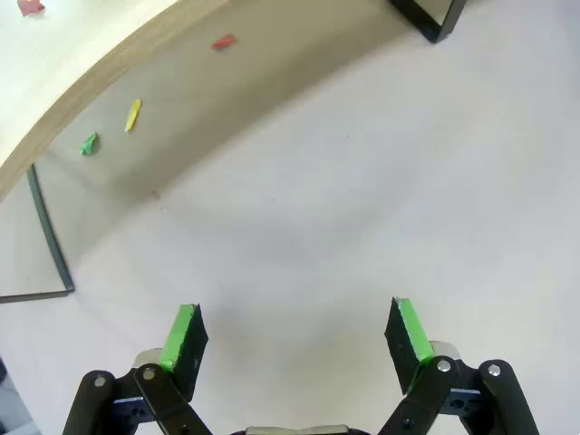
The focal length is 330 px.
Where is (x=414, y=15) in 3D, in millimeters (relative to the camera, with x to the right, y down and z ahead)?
(111, -184, 238)

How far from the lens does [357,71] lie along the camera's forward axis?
0.247 m

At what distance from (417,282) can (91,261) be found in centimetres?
28.1

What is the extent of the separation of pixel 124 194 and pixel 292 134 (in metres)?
0.156

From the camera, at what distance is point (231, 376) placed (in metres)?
0.240

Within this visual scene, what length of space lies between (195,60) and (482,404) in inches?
12.48

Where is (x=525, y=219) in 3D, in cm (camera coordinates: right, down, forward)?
(19.0, -0.2, 21.8)

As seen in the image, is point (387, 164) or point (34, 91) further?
point (387, 164)

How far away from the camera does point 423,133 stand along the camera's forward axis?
0.235m

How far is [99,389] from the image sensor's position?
0.076 meters

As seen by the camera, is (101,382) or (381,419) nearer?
(101,382)

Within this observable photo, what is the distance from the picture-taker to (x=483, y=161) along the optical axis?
0.744 ft

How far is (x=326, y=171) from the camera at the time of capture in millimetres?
243

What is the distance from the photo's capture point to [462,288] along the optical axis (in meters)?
0.222

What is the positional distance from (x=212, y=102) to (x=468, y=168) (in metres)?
0.216

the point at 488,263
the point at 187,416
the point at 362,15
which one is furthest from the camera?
the point at 362,15

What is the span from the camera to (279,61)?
25.7 centimetres

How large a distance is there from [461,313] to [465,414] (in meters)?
0.150

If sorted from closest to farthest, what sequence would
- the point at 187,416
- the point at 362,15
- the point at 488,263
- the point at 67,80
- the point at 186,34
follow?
the point at 187,416, the point at 67,80, the point at 488,263, the point at 362,15, the point at 186,34

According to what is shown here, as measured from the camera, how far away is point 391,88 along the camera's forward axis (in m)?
0.242

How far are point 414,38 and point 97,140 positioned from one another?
310mm

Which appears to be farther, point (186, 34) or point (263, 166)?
point (186, 34)

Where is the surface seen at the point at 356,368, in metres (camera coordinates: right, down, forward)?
(0.050, 0.110, 0.228)
